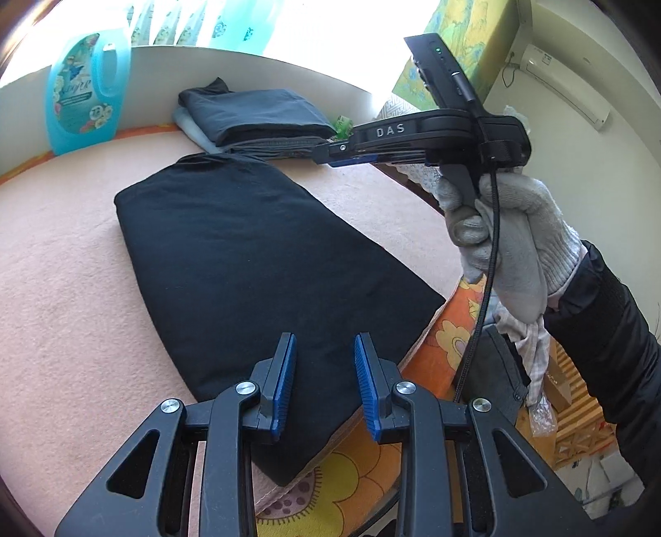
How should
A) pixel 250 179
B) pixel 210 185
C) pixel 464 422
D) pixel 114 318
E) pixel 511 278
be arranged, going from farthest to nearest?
pixel 250 179 > pixel 210 185 > pixel 511 278 > pixel 114 318 > pixel 464 422

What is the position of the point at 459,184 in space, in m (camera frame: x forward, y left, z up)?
(0.165, -0.101, 0.068)

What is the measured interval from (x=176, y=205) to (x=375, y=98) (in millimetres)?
916

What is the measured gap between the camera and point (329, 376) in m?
0.12

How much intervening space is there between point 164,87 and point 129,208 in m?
0.40

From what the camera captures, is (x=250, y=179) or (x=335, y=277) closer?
(x=335, y=277)

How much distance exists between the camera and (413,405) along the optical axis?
0.07 metres

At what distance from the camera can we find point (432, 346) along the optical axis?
214mm

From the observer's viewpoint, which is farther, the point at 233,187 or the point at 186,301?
the point at 233,187

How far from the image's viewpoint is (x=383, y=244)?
31.0 cm

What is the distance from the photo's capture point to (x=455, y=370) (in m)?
0.20

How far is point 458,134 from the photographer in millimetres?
120

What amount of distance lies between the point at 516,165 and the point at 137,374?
0.873 feet

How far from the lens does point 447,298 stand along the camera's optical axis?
0.28 meters

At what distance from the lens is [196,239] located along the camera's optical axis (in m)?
0.16

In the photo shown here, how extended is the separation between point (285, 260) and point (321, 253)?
0.03 metres

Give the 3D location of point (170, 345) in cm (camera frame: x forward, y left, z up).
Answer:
(11.0, 8.1, -3.7)
